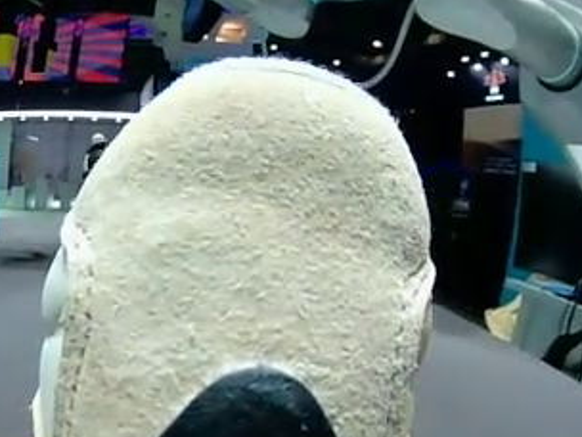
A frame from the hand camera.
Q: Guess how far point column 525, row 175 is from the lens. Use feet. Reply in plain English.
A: About 4.0ft.
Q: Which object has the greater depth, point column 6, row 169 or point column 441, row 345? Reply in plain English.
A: That would be point column 6, row 169.
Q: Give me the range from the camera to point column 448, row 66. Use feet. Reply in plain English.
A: Looks like 15.6ft.
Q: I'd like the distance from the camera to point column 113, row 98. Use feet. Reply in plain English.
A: Roughly 16.6ft from the viewpoint.
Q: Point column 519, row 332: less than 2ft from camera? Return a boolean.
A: False
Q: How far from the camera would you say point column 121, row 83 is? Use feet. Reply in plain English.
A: Looks like 16.5ft.
